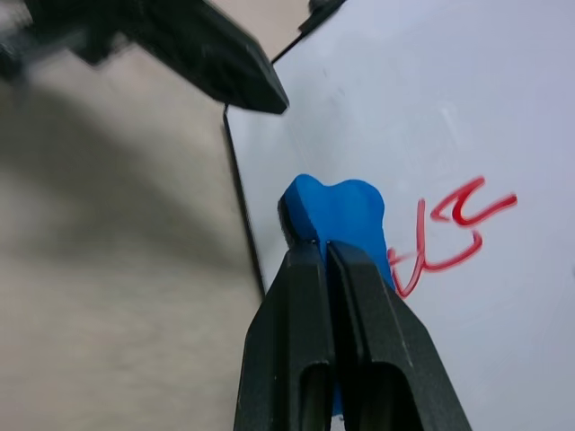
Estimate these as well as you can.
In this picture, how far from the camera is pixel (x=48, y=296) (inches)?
5.6 inches

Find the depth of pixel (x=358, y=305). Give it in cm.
6.7 centimeters

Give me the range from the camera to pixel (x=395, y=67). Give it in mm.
192 millimeters

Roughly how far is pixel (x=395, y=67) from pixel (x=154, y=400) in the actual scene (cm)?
20.1 centimeters

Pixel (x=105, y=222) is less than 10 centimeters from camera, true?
no

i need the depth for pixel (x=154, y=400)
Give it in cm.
14.8 centimeters

